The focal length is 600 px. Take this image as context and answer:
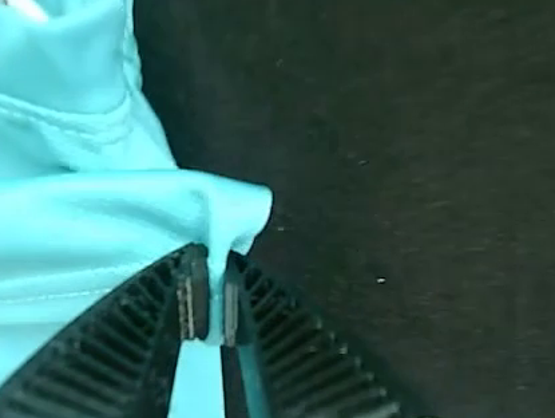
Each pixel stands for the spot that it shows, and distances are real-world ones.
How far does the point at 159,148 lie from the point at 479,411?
11.7cm

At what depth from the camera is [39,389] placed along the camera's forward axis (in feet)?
0.29

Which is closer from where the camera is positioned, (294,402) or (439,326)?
(294,402)

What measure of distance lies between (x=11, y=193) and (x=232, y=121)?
0.05 meters

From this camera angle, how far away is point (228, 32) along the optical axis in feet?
0.45

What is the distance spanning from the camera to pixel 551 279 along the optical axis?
16.3 cm

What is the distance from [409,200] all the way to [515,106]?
0.109 ft

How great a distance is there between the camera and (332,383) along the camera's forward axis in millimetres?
93

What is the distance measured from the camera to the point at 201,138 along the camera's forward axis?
0.15 metres

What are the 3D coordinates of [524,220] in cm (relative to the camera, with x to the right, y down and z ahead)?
(6.3, 0.3, 15.6)

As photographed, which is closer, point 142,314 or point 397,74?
point 142,314

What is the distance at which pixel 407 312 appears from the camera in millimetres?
166

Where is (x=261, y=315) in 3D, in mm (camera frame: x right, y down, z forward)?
(-3, 19, 110)

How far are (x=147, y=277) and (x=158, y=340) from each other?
19 mm

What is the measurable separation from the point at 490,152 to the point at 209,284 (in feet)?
0.25

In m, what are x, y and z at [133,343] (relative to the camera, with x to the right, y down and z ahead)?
(-0.024, 0.022, 0.100)

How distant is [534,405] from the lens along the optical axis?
0.581 feet

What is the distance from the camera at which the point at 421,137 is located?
148mm

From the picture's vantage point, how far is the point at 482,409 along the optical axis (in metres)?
0.18

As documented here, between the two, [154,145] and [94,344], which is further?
[154,145]

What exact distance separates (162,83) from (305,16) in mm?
37
